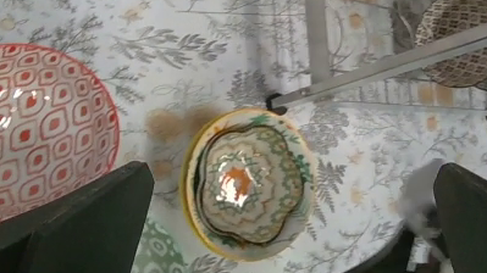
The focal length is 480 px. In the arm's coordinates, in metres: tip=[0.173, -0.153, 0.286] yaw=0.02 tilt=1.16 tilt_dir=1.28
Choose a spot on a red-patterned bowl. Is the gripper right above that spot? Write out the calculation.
Red-patterned bowl: pixel (14, 127)
Going straight down, the gripper lands at: (90, 189)
Offset right in the image: about -0.057 m
Offset up in the image: about 0.044 m
Image right, in the arm's axes = (cos(yaw), sin(yaw)) = (cos(0.02), sin(0.02)) = (1.000, 0.020)
Image up, in the arm's axes = (-sin(yaw), cos(yaw)) = (-0.020, 1.000)
Move = offset right * image right + offset up * image up = -0.057 * (1.000, 0.020) + 0.044 * (-0.020, 1.000) = (-0.058, 0.043) m
New position = tip + move = (0.173, -0.153) + (-0.058, 0.043) = (0.115, -0.110) m
Length of the move = sqrt((-0.058)^2 + 0.043^2) = 0.072 m
Lined up (within 0.02 m)? 0.072 >= 0.02, so no
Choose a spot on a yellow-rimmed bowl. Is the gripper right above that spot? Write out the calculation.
Yellow-rimmed bowl: pixel (239, 251)
Going straight down, the gripper lands at: (90, 189)
Offset right in the image: about 0.104 m
Offset up in the image: about -0.048 m
Image right, in the arm's axes = (cos(yaw), sin(yaw)) = (cos(0.02), sin(0.02)) = (1.000, 0.020)
Image up, in the arm's axes = (-sin(yaw), cos(yaw)) = (-0.020, 1.000)
Move = offset right * image right + offset up * image up = 0.104 * (1.000, 0.020) + (-0.048) * (-0.020, 1.000) = (0.105, -0.046) m
New position = tip + move = (0.173, -0.153) + (0.105, -0.046) = (0.278, -0.199) m
Length of the move = sqrt(0.105^2 + (-0.046)^2) = 0.115 m
Lined up (within 0.02 m)? 0.115 >= 0.02, so no
